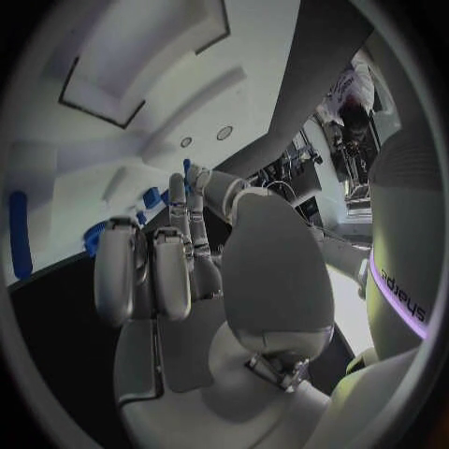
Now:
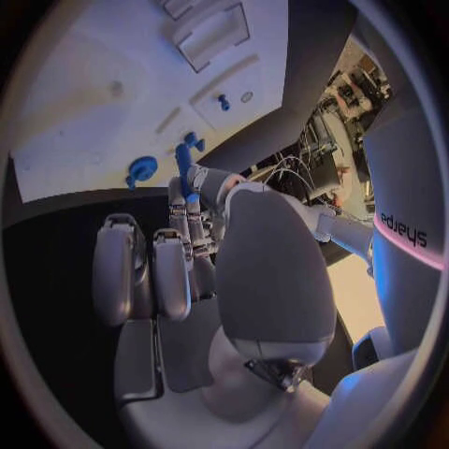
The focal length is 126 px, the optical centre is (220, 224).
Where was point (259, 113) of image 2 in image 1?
[241, 145]
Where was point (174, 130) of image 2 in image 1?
[128, 191]
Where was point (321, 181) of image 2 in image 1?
[302, 189]
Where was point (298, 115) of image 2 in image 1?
[285, 136]
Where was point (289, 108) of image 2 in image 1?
[276, 131]
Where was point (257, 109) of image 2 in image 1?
[239, 142]
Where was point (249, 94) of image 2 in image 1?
[227, 128]
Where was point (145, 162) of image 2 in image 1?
[101, 230]
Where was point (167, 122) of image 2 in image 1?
[115, 186]
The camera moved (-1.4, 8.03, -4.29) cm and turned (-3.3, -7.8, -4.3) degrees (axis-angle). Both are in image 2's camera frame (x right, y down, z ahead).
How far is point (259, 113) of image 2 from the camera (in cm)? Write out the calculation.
In image 1: (241, 145)
Lens distortion: too large to triangulate
Depth ≈ 24.2 cm
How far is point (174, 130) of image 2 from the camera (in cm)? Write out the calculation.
In image 1: (128, 191)
Lens distortion: too large to triangulate
Depth ≈ 18.7 cm
